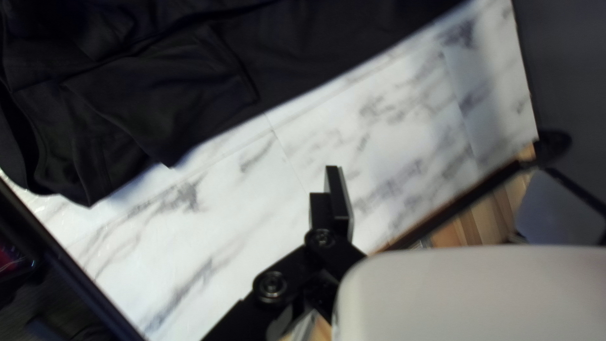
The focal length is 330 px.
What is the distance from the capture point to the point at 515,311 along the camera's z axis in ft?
0.21

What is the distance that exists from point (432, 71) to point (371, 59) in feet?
0.37

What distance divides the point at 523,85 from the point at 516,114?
52 millimetres

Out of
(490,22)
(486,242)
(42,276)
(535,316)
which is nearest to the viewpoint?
(535,316)

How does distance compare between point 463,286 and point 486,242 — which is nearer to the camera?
point 463,286

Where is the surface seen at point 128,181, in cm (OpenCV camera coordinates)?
(-19.9, 1.1, 40.1)

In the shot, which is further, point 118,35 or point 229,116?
point 229,116

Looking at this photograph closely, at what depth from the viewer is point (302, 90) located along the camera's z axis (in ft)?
1.52

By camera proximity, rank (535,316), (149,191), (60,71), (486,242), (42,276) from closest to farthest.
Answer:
(535,316)
(60,71)
(149,191)
(486,242)
(42,276)

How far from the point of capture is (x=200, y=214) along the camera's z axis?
0.46 metres

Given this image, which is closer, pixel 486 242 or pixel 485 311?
pixel 485 311

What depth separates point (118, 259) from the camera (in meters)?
0.44

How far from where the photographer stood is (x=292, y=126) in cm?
47.8

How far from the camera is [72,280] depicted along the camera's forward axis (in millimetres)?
430

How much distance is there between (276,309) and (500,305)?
54 millimetres

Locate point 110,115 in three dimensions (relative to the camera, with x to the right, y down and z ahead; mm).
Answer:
(-205, -64, 374)

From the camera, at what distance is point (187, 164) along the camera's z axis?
0.44 metres

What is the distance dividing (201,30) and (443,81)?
1.272 ft

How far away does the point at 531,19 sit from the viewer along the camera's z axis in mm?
569

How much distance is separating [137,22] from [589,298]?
1.387ft

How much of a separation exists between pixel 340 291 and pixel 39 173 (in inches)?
15.58

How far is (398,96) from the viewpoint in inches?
20.60

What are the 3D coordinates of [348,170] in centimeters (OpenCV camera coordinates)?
(8.7, -0.4, 52.3)
